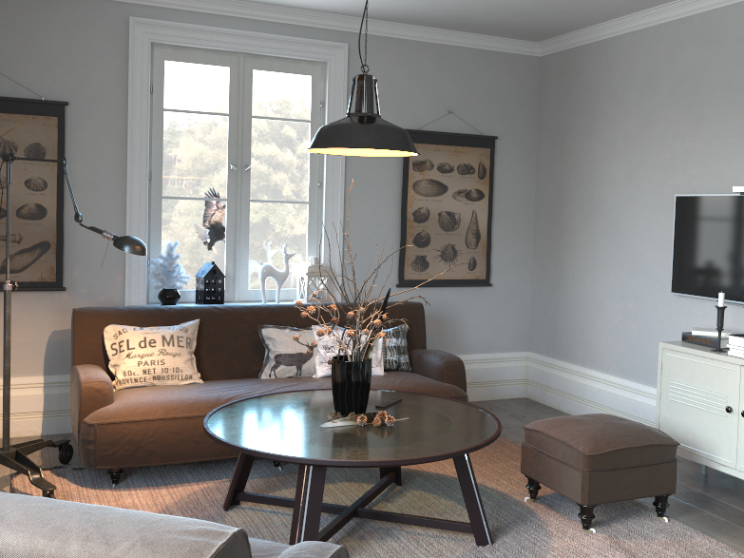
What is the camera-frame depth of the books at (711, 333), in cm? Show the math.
Edges: (690, 332), (731, 334)
Real span across the view ≈ 21.8 cm
Apparent span = √((731 − 690)² + (334 − 332)²) = 41 px
Focal length ≈ 840 px
Distance from the camera = focal length × real span ÷ apparent span = 840 × 21.8 ÷ 41 = 446.6 cm
